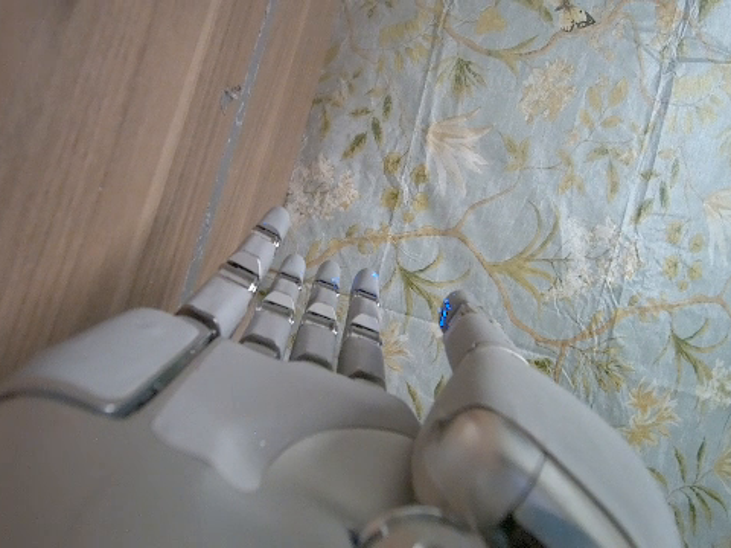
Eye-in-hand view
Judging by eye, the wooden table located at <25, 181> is 10cm from the camera.
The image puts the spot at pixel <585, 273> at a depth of 53cm.
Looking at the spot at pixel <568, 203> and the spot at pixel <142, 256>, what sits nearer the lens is the spot at pixel <142, 256>.
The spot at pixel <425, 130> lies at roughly 52cm from the camera.
